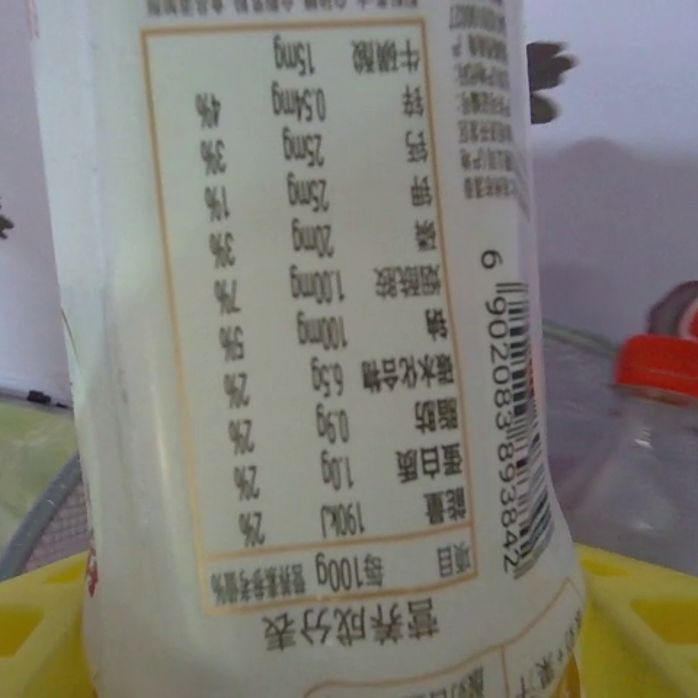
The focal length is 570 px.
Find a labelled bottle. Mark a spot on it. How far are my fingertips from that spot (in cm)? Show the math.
Where the fingertips would meet: at (339, 571), depth ≈ 9.3 cm
Labelled bottle: at (290, 182), depth ≈ 6.0 cm
Forward = object depth - fingertip depth = 6.0 - 9.3 = -3.3 cm
Right of the fingertips ≈ -0.6 cm
Down from the fingertips ≈ -5.4 cm
Straight-line distance = √(forward² + right² + down²) = √((-3.3)² + (-0.6)² + (-5.4)²) = 6.4 cm
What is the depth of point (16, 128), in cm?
31.2
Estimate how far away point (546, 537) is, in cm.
6.9
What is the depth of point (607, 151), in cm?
24.5
